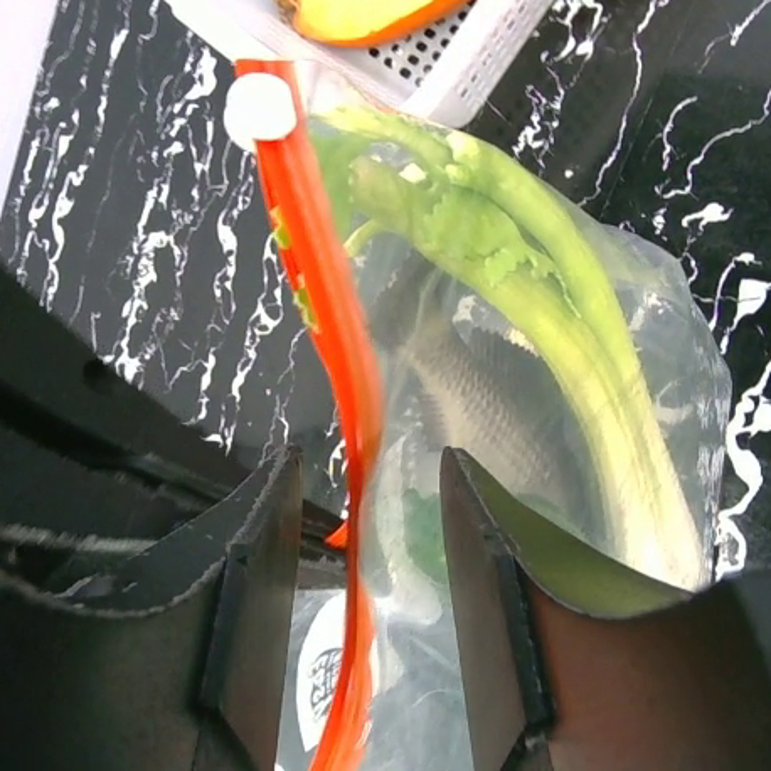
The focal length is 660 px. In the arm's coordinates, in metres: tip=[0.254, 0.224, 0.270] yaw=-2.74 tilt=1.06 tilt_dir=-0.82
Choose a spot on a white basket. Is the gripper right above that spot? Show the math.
White basket: at (436, 73)
Spot straight below the gripper: (612, 444)
Error right in the image ~ -0.052 m
Error up in the image ~ 0.179 m
Image right, in the arm's axes = (cos(yaw), sin(yaw)) = (cos(-2.74), sin(-2.74)) = (-0.920, -0.391)
Image up, in the arm's axes = (-sin(yaw), cos(yaw)) = (0.391, -0.920)
Move = error right * image right + error up * image up = -0.052 * (-0.920, -0.391) + 0.179 * (0.391, -0.920) = (0.118, -0.144) m
New position = tip + move = (0.254, 0.224) + (0.118, -0.144) = (0.372, 0.080) m
Length of the move = sqrt(0.118**2 + (-0.144)**2) = 0.186 m
Lined up (within 0.02 m)? 0.186 >= 0.02, so no
